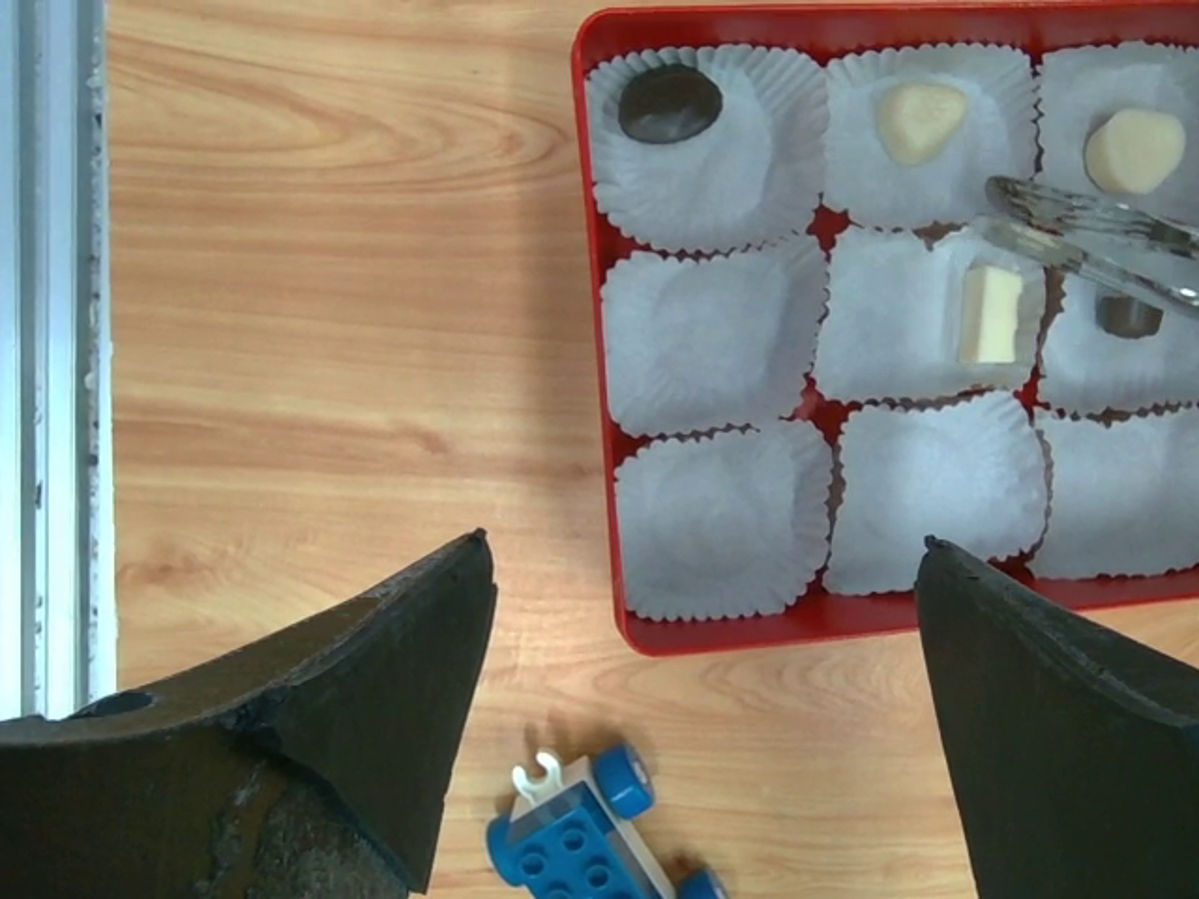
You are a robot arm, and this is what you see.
Right or left: which direction should I push the red tray @ 784,633 to close its gap with the photo's centre line?

left

If the camera wanted to lean toward the red tray @ 784,633, which way would it lean, right or left?

right

